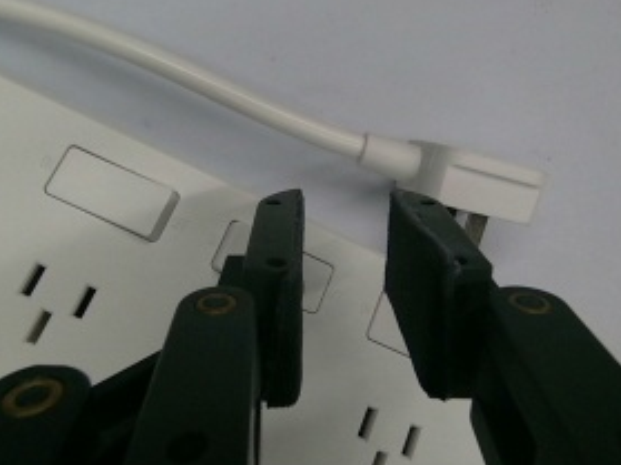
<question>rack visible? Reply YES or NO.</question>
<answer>NO</answer>
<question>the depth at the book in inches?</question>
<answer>Not in frame</answer>
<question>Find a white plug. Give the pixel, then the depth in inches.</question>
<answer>(479, 183), 5.2 in</answer>
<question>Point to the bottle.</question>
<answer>Bottle not found</answer>
